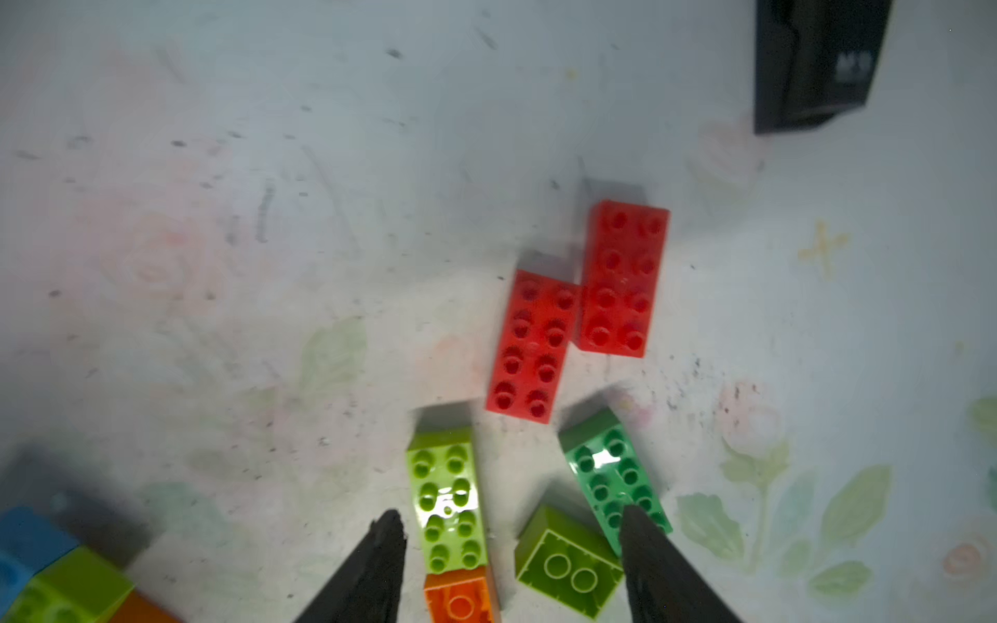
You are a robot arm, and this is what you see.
Move the end effector until it points at the orange brick @ x=458, y=601 — how far in each direction, sideways and vertical?
Left: 0.02 meters; down: 0.11 meters.

Tool tip moves 0.1 meters along its heading. Still short of the lime brick @ x=448, y=496 afterwards? Yes or no?
No.

What's the distance between the gripper's fingertips and the dark green brick @ x=614, y=486?
Around 0.10 meters.

The lime brick @ x=448, y=496 sideways from the fingers: how far?
Left: 0.03 meters.

By how much should the gripper move forward to bring its tips level with the orange brick @ x=458, y=601?
Around 0.04 meters.

